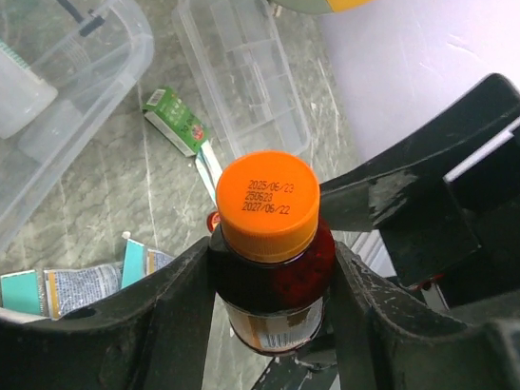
Q: To pick up the orange cap at pixel 268,190, how wide is it across?
A: 26 mm
Q: The white bottle at pixel 19,95 is how far from the camera?
A: 218 mm
